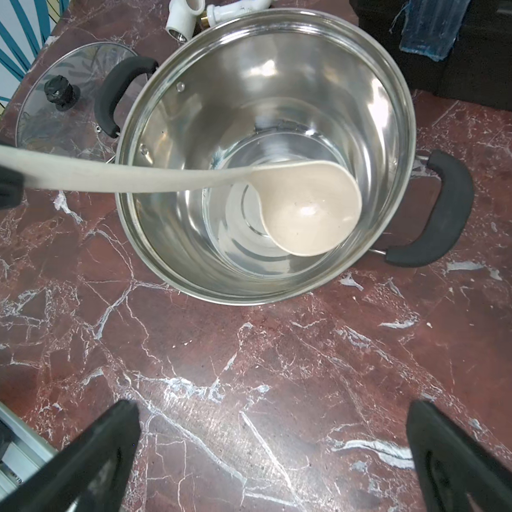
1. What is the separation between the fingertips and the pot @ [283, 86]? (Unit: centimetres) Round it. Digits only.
31
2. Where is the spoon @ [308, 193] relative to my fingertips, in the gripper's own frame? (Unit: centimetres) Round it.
right 3, then up 2, then forward 17
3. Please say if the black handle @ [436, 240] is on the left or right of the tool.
right
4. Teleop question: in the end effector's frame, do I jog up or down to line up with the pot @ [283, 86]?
up
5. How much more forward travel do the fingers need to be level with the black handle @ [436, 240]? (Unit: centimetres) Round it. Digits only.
11
